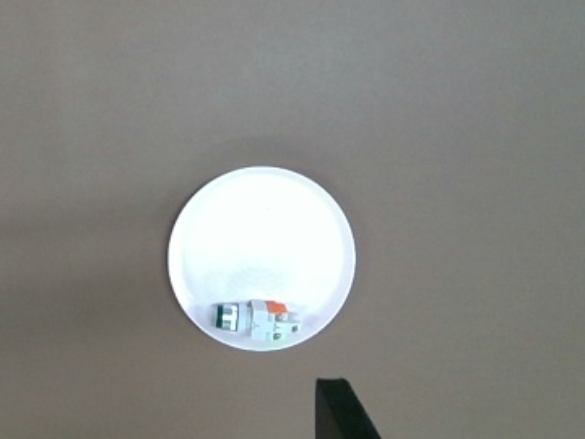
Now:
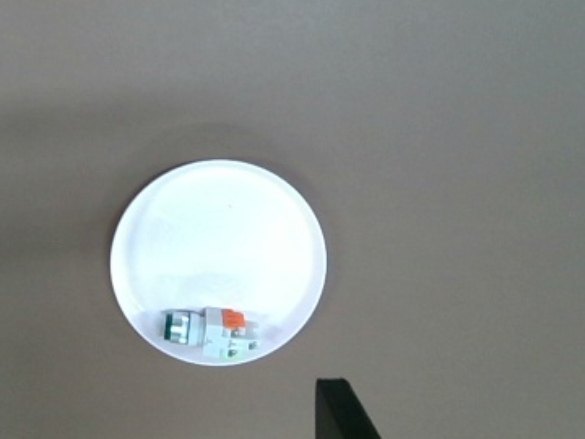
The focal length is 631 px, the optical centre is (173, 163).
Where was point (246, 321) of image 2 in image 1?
[287, 310]
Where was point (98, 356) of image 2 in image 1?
[157, 347]
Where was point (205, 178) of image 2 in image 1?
[248, 182]
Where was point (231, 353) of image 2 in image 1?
[276, 336]
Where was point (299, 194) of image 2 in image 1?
[330, 196]
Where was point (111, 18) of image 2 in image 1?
[164, 53]
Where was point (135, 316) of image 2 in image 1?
[190, 307]
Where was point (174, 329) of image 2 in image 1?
[225, 317]
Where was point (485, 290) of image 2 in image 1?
[497, 277]
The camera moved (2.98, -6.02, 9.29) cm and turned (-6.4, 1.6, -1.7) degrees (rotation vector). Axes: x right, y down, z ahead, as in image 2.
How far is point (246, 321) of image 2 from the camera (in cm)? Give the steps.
Match in image 1: (287, 310)
Lens distortion: small
Without the rotation = (287, 310) rotated by (6.4, -1.6, 1.7) degrees = (264, 240)
Shift in y = 240 - 321 = -81 px
Pixels from centre = 240 - 163 = 77 px
Depth = (focal length * move down - pixels from centre * move ahead) / shift = (631 * (-6.02) - 77 * 9.29) / (-81) = (-3798.62 - 715.33) / (-81) = -4513.95 / (-81) = 55.7 cm
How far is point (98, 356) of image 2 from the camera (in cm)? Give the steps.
Match in image 1: (157, 347)
Lens distortion: small
Without the rotation = (157, 347) rotated by (6.4, -1.6, 1.7) degrees = (136, 272)
Shift in y = 272 - 356 = -84 px
Pixels from centre = 272 - 163 = 109 px
Depth = (focal length * move down - pixels from centre * move ahead) / shift = (631 * (-6.02) - 109 * 9.29) / (-84) = (-3798.62 - 1012.61) / (-84) = -4811.23 / (-84) = 57.3 cm
